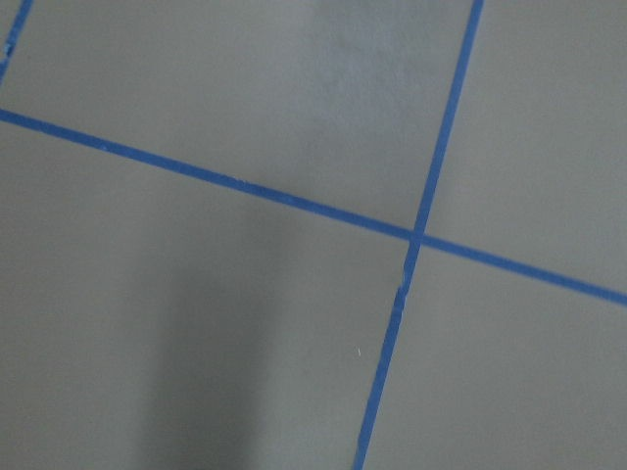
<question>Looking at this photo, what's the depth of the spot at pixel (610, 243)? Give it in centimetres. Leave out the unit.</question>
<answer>42.2</answer>
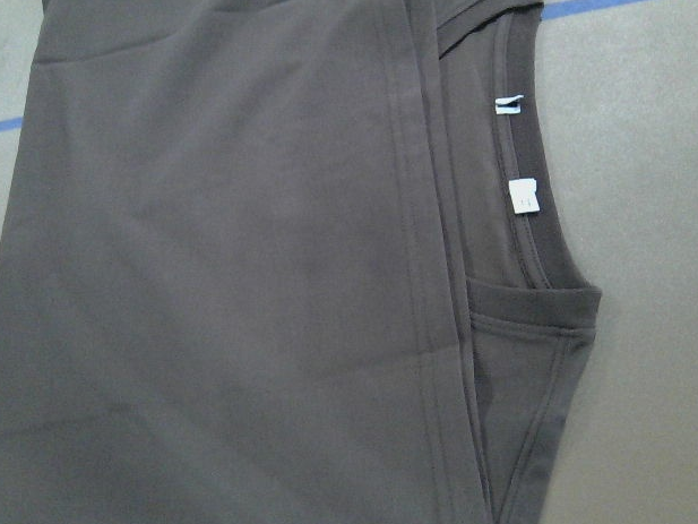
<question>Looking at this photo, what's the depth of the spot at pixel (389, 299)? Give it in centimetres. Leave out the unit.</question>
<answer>27.5</answer>
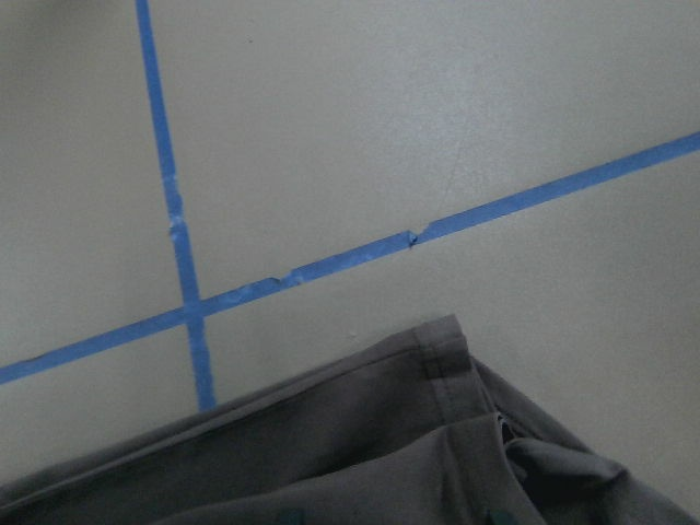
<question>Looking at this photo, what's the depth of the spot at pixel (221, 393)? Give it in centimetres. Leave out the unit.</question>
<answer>25.5</answer>
